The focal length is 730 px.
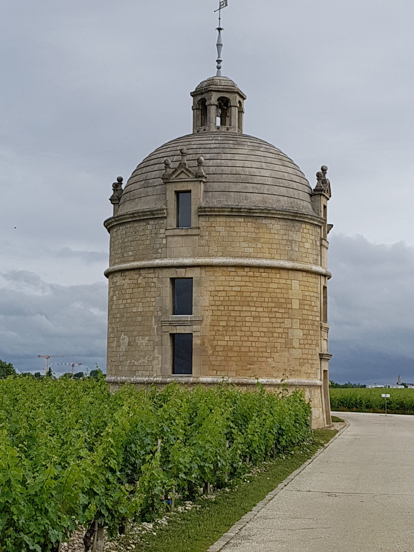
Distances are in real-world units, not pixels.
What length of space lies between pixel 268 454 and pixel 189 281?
8831mm

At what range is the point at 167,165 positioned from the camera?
24828 mm

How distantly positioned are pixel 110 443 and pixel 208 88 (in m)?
21.4

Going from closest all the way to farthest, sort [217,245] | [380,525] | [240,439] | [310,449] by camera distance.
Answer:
1. [380,525]
2. [240,439]
3. [310,449]
4. [217,245]

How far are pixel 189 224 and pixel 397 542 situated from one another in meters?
16.4

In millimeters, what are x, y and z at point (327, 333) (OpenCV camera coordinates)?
(4564, 2174, 27656)

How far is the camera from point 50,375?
2616 cm

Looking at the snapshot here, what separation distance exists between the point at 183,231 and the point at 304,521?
1492 cm

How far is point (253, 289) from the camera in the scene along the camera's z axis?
943 inches

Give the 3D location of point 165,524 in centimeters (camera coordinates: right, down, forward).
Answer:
(-57, 338, 994)

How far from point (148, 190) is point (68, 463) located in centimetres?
1815

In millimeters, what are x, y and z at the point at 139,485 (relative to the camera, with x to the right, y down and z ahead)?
(-846, 2615, 9125)

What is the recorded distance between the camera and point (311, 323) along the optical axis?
82.6 feet

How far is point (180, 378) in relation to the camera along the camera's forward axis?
2375 centimetres

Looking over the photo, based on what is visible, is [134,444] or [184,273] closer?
[134,444]

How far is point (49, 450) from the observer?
8.07m

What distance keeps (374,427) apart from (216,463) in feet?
55.5

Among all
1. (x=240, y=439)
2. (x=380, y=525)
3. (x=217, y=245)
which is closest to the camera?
(x=380, y=525)

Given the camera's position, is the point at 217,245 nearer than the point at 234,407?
No

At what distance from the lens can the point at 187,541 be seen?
9.04m

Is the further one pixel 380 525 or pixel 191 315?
pixel 191 315

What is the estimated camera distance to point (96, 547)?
8.57 m

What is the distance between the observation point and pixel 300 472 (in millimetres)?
15242
